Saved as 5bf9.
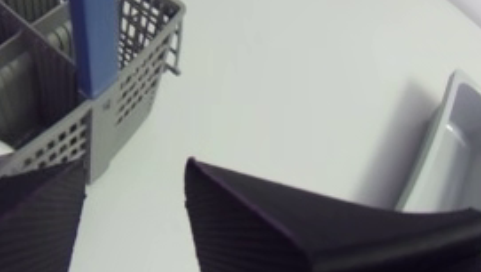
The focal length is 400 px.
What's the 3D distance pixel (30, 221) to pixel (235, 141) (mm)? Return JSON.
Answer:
{"answer_mm": 271}
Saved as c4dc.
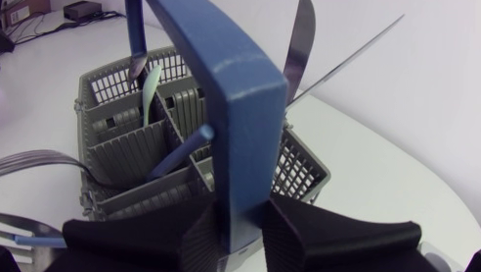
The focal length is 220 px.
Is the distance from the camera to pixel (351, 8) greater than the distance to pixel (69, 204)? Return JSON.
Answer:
{"answer": true}
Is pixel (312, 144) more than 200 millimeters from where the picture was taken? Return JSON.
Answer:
{"answer": true}
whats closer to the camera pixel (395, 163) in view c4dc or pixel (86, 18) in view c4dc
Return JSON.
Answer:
{"answer": "pixel (395, 163) in view c4dc"}
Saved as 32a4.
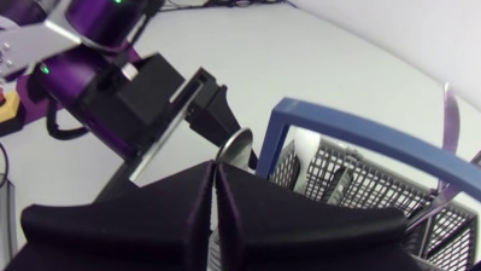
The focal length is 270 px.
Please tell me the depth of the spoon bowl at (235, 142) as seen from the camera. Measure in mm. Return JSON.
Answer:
{"answer_mm": 235}
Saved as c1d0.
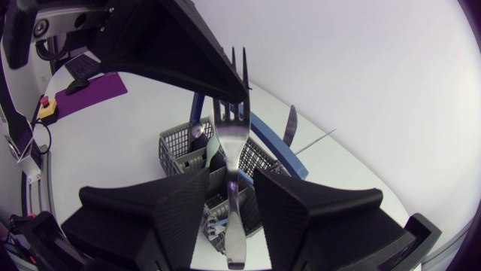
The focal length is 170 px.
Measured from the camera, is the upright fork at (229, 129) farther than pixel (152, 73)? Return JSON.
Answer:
{"answer": true}
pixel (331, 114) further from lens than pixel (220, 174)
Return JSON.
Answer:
{"answer": true}
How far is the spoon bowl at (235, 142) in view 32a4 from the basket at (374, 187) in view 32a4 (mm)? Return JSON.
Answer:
{"answer_mm": 151}
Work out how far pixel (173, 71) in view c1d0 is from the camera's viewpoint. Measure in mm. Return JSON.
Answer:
{"answer_mm": 86}
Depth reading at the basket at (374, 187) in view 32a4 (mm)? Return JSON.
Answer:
{"answer_mm": 254}
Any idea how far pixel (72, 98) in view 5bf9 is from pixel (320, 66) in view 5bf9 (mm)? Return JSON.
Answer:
{"answer_mm": 266}
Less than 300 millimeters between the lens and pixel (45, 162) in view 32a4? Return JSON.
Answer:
{"answer": false}
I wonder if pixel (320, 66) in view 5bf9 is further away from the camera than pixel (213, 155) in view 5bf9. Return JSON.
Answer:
{"answer": true}
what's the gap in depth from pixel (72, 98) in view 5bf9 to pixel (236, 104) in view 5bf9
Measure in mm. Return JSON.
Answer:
{"answer_mm": 142}
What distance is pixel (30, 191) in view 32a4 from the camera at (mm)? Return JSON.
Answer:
{"answer_mm": 339}
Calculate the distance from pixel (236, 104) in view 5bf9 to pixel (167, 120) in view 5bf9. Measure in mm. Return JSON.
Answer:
{"answer_mm": 64}
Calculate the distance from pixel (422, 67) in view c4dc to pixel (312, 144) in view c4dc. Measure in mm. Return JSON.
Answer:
{"answer_mm": 288}
